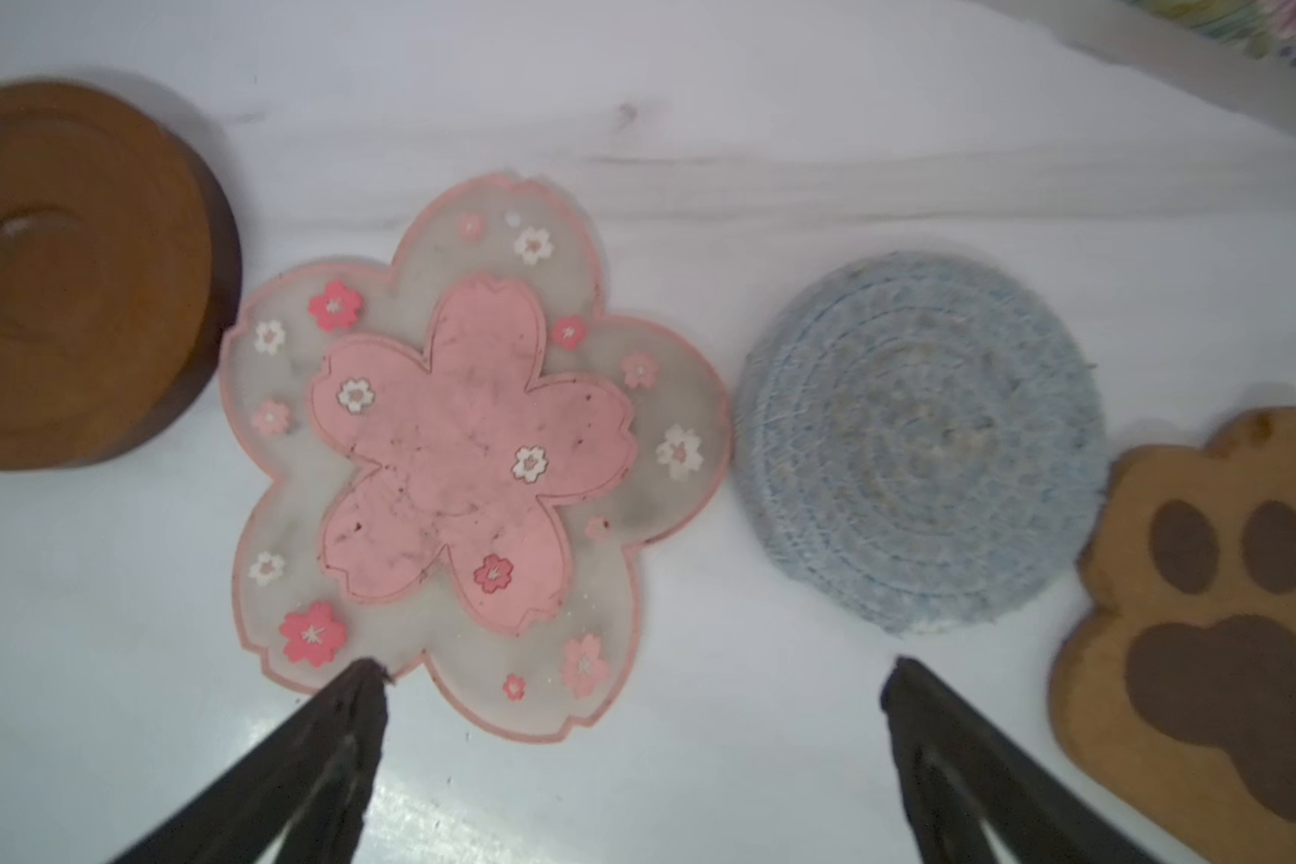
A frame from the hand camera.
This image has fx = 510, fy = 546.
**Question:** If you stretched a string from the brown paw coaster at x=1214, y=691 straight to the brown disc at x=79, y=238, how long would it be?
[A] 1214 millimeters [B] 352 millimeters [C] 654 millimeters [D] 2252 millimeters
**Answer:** [B]

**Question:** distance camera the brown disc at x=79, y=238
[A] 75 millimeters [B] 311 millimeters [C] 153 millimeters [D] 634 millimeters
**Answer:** [C]

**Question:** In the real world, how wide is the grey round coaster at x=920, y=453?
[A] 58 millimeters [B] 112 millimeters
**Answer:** [B]

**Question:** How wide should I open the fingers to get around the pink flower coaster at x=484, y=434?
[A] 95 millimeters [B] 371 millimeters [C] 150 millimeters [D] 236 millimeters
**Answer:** [C]

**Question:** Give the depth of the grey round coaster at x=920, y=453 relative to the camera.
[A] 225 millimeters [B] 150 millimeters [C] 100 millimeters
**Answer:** [B]

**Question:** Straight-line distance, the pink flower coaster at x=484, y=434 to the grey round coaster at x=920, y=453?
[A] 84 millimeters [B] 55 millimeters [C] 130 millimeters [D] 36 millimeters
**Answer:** [C]

